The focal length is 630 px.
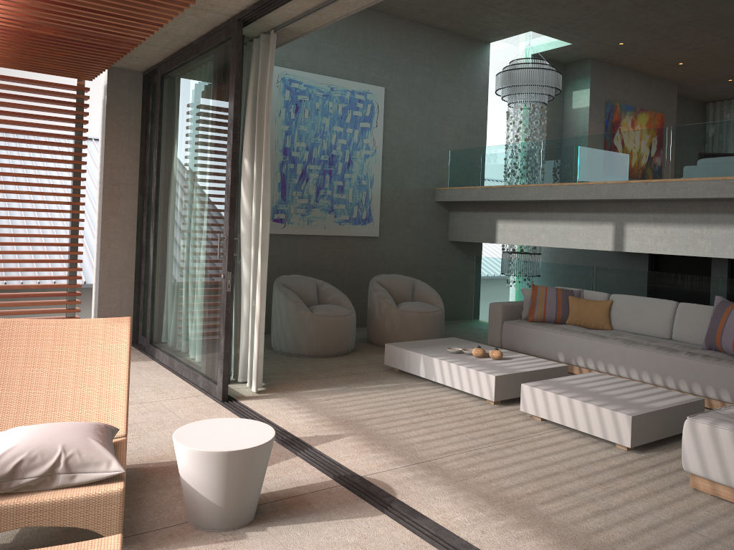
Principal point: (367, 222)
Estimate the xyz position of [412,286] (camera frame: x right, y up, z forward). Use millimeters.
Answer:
(564, -797, 7850)

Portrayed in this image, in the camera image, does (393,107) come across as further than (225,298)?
Yes

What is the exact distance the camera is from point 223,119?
5016 mm

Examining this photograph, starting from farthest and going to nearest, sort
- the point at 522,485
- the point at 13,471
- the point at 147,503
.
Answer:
the point at 522,485 → the point at 147,503 → the point at 13,471

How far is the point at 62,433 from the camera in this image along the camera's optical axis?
274 centimetres

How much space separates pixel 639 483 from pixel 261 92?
153 inches

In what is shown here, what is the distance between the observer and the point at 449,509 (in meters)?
3.12

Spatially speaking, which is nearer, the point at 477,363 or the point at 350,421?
the point at 350,421

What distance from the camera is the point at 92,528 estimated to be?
101 inches

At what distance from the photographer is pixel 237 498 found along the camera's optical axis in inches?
112

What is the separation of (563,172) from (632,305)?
1910 mm

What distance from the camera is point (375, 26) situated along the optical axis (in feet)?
28.2

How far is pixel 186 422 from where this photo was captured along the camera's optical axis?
171 inches

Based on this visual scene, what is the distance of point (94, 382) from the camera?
3344mm

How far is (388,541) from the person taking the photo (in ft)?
9.26

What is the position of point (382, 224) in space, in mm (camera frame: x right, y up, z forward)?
(213, -36, 8739)

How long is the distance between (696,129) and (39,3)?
5.93 m

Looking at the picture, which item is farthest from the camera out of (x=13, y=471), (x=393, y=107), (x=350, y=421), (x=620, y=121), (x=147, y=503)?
(x=620, y=121)

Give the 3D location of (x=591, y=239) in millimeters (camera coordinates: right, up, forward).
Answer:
(2633, -207, 7423)

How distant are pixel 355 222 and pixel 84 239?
482cm

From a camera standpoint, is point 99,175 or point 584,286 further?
point 584,286

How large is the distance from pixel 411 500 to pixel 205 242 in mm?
2854

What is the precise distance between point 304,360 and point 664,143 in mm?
4366
